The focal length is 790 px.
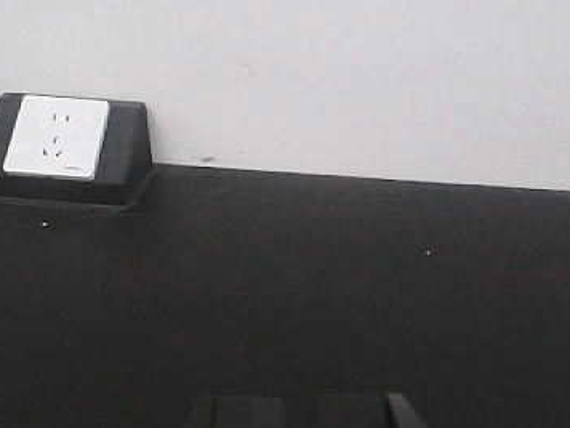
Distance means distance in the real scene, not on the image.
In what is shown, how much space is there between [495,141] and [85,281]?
1.330ft

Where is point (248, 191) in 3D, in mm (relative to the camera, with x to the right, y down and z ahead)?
(-35, -22, 779)

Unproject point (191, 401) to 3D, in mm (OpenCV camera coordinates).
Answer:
(-63, 126, 528)

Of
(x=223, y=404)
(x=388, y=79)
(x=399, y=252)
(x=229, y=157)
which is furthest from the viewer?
(x=229, y=157)

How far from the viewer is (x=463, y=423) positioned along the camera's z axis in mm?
512

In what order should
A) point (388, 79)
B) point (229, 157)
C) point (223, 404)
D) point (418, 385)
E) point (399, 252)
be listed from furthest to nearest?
point (229, 157)
point (388, 79)
point (399, 252)
point (418, 385)
point (223, 404)

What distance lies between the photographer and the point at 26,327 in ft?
1.949

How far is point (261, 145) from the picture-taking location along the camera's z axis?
803mm

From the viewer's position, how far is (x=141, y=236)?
707mm

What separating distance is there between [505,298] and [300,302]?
16.4 cm

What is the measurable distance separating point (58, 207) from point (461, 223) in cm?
37.6

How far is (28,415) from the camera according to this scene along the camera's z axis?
1.690 feet

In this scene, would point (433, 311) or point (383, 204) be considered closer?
point (433, 311)

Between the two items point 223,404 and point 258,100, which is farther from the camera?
point 258,100

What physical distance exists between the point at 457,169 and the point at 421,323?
235 mm

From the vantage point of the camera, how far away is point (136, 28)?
0.759 m

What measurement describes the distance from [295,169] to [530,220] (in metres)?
0.237

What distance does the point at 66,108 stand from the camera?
780mm

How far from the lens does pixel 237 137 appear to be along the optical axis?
2.631ft

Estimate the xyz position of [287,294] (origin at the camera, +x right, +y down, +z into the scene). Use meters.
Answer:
(0.002, 0.064, 0.634)

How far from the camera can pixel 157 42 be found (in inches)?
30.05

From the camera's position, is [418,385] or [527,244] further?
[527,244]

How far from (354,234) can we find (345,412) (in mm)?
608
